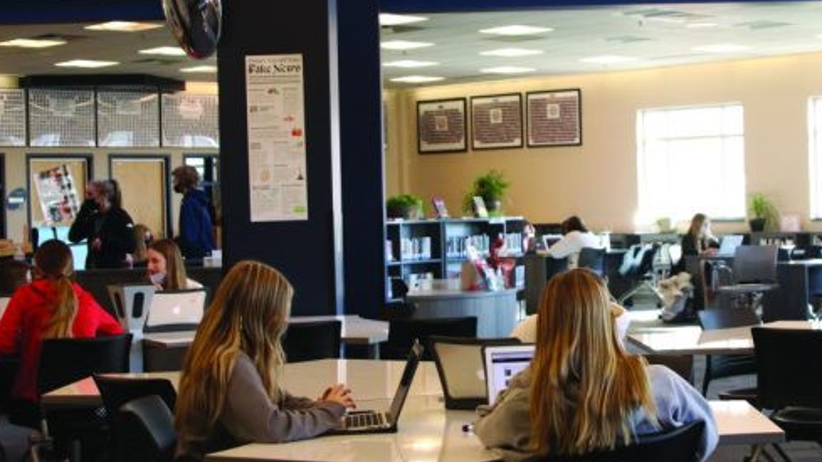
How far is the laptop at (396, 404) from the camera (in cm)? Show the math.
Opposite edges: (337, 431), (423, 347)
Actual size ≈ 36.6 cm
Apparent size = √((423 − 337)² + (431 − 347)²) = 120 px
Focal length ≈ 1390 px
Depth = focal length × actual size / apparent size = 1390 × 36.6 / 120 = 423.9 cm
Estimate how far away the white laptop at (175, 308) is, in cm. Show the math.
Opposite edges: (148, 311), (205, 309)
Actual size ≈ 29.3 cm
Apparent size = √((205 − 148)² + (311 − 309)²) = 57 px
Depth = focal length × actual size / apparent size = 1390 × 29.3 / 57 = 714.5 cm
